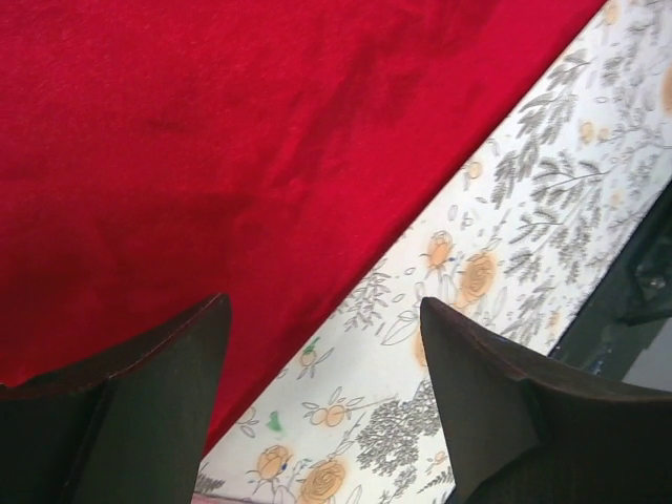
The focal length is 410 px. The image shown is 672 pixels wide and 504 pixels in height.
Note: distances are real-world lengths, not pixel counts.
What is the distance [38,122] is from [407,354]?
0.649ft

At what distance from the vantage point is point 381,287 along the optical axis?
8.31 inches

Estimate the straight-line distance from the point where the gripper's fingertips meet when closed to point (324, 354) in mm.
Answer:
63

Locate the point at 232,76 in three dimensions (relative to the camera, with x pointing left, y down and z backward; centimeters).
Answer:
(3.5, -6.6, -15.0)

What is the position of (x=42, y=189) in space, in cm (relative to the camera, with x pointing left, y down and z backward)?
(9.2, -2.1, -13.2)

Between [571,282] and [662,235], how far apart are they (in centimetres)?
11.3

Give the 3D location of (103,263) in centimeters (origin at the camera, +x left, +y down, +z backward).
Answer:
(8.0, 0.3, -14.6)

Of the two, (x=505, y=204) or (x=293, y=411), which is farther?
(x=505, y=204)

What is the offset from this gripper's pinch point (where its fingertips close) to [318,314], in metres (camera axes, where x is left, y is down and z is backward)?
(0.003, 0.010, -0.045)

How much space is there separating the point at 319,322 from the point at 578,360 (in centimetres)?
25.4

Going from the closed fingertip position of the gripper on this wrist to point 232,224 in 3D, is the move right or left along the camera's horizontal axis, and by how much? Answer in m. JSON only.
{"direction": "left", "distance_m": 0.036}

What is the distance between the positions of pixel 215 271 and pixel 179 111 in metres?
0.061

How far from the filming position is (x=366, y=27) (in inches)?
6.69

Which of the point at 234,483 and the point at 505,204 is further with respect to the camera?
the point at 505,204

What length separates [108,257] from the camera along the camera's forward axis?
0.146 m

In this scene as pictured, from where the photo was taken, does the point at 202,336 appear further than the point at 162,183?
No

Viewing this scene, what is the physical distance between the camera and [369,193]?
19.1 centimetres

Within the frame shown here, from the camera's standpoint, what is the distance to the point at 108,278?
148 millimetres

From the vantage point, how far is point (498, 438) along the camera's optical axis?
84 mm

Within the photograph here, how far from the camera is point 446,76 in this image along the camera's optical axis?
19.5 centimetres

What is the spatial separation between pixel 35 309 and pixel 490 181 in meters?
0.220

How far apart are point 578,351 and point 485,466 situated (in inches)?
11.47

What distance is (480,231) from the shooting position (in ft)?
0.774

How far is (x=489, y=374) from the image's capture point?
0.288 feet

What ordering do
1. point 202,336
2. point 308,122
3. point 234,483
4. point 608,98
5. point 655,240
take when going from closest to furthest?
point 202,336 → point 308,122 → point 234,483 → point 608,98 → point 655,240

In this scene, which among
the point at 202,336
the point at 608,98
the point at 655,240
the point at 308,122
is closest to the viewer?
the point at 202,336

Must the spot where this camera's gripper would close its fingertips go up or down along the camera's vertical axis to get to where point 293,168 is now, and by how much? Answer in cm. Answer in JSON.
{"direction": "up", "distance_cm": 5.4}
